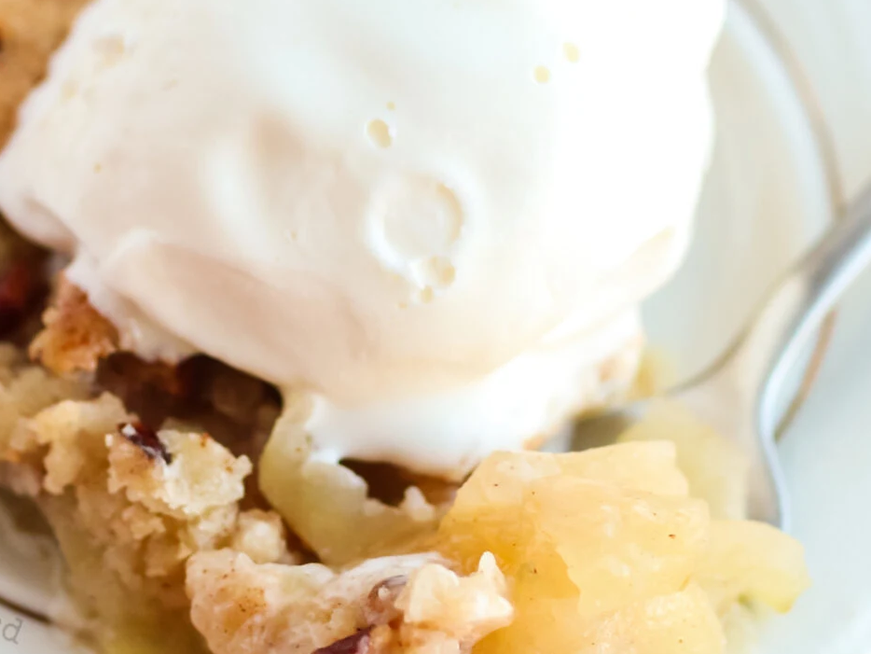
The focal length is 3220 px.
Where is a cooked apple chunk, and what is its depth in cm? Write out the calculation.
Pixel: (604, 583)
Opposite edges: (457, 568), (805, 568)
Span in the image = 805 - 457 = 348 px
Actual span: about 3.6 cm
Distance from the camera = focal length * actual span / span in the image = 3220 * 3.6 / 348 = 33.3 cm
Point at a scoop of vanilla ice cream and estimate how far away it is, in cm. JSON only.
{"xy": [392, 117], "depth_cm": 34.4}
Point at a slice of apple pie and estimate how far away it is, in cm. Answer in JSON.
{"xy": [156, 410], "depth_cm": 36.5}
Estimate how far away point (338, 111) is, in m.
0.344
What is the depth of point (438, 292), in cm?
34.4
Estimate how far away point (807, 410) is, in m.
0.373
